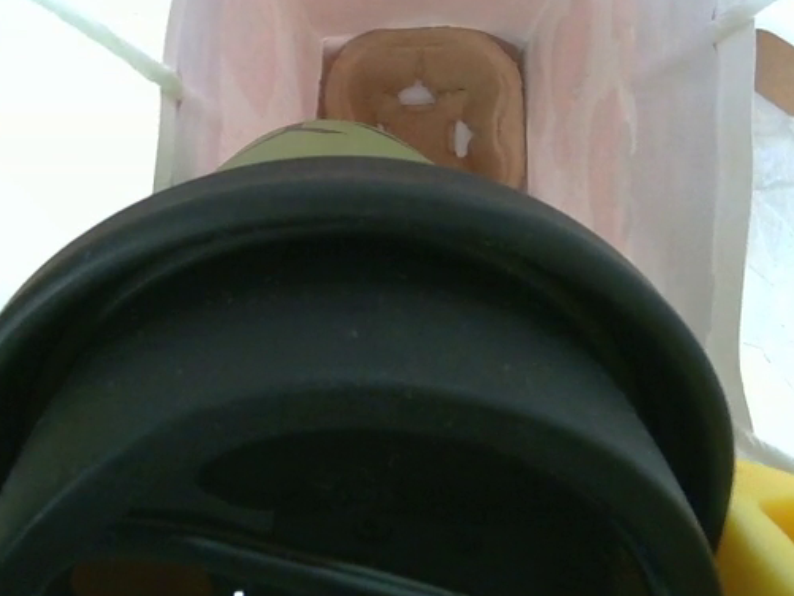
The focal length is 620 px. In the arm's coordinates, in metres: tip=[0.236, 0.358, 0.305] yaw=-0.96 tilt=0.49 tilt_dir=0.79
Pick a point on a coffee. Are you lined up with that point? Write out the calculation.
Coffee: pixel (332, 363)
Where the gripper would land: (378, 307)
Gap right in the image ≈ 0.005 m (as if seen from straight overhead; perspective puts the point's pixel left of the landing spot)
Gap up in the image ≈ 0.025 m (as if seen from straight overhead; perspective puts the point's pixel below the landing spot)
Image right, in the arm's axes = (cos(yaw), sin(yaw)) = (cos(-0.96), sin(-0.96)) = (0.574, -0.819)
Image up, in the arm's axes = (-sin(yaw), cos(yaw)) = (0.819, 0.574)
Move = gap right * image right + gap up * image up = 0.005 * (0.574, -0.819) + 0.025 * (0.819, 0.574) = (0.023, 0.010) m
New position = tip + move = (0.236, 0.358) + (0.023, 0.010) = (0.259, 0.368) m
Distance to move = sqrt(0.023^2 + 0.010^2) = 0.025 m
Lined up (within 0.02 m)? 0.025 >= 0.02, so no
